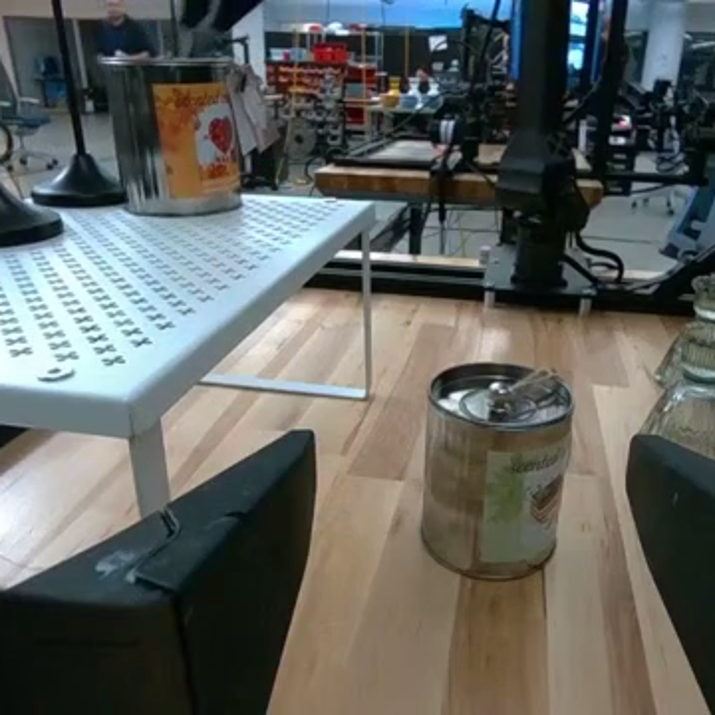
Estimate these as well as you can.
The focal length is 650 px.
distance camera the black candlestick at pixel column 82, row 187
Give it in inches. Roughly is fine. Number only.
17
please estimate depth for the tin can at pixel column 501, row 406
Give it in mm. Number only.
316
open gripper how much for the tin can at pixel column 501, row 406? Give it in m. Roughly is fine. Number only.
0.07
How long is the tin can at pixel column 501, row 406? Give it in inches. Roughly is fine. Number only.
4
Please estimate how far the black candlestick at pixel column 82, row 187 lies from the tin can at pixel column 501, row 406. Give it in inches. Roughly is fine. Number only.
13
